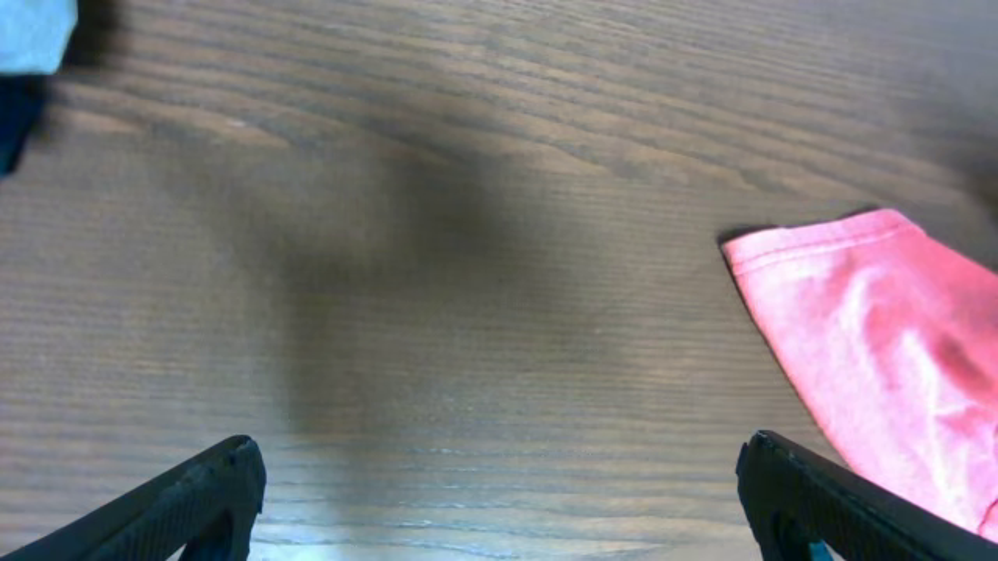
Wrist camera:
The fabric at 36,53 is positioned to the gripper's left.
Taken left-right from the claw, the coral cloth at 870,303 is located 20.8 centimeters to the right.
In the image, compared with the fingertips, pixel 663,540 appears lower.
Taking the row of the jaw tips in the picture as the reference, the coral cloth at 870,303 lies above it.
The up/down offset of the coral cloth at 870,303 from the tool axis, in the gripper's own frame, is 6.3 centimeters down.
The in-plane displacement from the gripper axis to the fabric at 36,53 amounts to 17.0 centimeters to the left and 6.6 centimeters up.
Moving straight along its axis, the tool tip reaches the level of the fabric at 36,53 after 13.0 centimeters.
